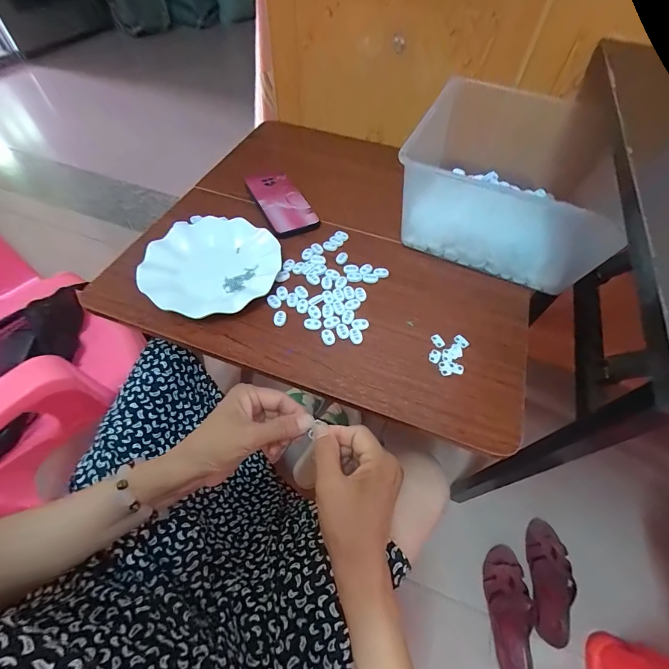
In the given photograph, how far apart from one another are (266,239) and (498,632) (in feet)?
2.83

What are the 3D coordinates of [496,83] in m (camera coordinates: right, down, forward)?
(0.278, -0.429, 0.580)

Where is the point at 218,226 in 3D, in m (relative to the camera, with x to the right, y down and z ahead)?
(-0.182, -0.169, 0.530)

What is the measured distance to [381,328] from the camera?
452 mm

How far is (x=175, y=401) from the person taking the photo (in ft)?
1.74

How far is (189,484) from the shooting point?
0.965ft

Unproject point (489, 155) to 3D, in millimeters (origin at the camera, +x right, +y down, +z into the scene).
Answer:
(317, -366, 693)

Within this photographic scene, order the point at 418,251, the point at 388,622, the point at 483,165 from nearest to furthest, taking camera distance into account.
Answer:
the point at 388,622 < the point at 418,251 < the point at 483,165

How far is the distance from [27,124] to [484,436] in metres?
2.88

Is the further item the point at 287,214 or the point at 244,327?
the point at 287,214

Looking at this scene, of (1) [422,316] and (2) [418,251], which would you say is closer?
(1) [422,316]

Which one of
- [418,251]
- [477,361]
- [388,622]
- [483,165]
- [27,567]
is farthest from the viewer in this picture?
[483,165]

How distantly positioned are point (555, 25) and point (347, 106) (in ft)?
1.73

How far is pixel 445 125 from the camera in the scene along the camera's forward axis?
60.6cm

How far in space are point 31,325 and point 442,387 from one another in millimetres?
765

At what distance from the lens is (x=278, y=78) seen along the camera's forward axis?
29.64 inches

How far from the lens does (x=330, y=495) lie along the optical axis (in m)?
0.27

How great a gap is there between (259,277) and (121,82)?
1.89 metres

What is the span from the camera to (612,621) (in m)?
0.69

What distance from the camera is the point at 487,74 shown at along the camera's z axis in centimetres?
59.2

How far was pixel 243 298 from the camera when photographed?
448 mm

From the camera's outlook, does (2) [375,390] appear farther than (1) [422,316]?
No

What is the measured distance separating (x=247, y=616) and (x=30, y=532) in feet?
0.76
